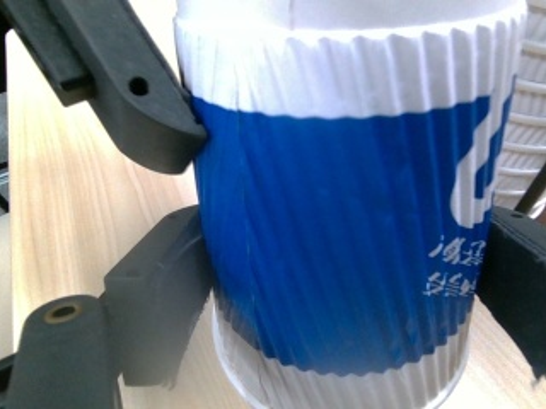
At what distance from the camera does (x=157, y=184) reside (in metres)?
0.266

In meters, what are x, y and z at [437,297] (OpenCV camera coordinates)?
(0.030, 0.017, 0.066)

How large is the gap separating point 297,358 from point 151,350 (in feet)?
0.086

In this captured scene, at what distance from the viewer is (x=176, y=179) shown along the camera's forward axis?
0.874ft

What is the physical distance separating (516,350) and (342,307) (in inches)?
6.37

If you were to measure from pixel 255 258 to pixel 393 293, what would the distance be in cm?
2.5

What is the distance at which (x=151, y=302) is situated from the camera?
0.064m

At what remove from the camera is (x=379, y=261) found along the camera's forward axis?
2.33 inches

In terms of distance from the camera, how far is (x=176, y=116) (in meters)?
0.059

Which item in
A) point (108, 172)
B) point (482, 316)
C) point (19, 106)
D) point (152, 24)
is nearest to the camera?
point (482, 316)

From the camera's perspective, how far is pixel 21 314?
21.7 centimetres

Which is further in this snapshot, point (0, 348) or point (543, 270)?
point (0, 348)

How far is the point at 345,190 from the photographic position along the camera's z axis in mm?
54

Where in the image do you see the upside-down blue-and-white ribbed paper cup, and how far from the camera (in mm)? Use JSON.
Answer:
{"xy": [338, 213], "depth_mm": 56}

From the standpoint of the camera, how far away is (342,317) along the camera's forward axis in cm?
6.4

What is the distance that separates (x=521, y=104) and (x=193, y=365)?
0.189m

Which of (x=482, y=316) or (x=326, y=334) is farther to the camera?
(x=482, y=316)

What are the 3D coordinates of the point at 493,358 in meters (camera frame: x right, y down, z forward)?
(0.108, 0.075, 0.170)
